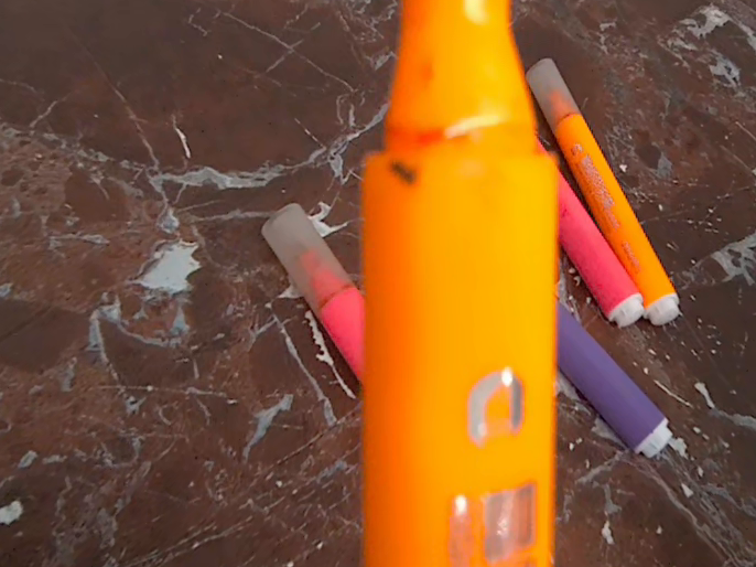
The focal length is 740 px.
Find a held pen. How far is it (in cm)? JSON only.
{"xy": [459, 354], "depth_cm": 5.3}
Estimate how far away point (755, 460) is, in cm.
27.3
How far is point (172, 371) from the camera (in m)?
0.22
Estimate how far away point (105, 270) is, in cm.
22.8
